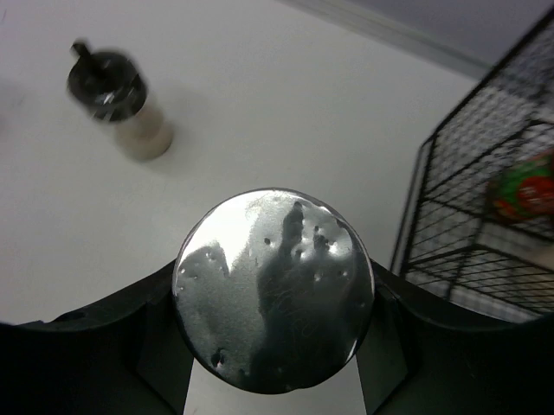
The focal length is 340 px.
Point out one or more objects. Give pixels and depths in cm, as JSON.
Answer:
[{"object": "silver-lidded jar", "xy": [273, 301], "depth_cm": 9.4}]

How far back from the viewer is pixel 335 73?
0.407m

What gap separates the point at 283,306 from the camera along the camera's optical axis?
93 millimetres

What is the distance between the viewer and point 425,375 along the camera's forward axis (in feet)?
0.213

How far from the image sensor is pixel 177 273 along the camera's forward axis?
0.097 metres

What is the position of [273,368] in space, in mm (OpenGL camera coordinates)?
(0, -44, -91)

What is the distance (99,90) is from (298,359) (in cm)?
27.5

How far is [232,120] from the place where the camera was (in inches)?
15.26

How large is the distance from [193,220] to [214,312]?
27.3 cm

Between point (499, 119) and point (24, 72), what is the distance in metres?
0.559

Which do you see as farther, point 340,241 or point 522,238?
point 522,238

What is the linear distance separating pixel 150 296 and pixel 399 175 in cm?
34.0

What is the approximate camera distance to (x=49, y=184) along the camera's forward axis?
0.362 metres

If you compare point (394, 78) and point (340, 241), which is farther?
point (394, 78)

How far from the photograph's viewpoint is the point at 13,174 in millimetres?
364

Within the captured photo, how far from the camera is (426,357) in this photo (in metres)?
0.064

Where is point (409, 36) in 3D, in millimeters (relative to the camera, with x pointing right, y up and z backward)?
(170, 213, -424)

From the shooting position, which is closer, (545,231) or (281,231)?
(281,231)
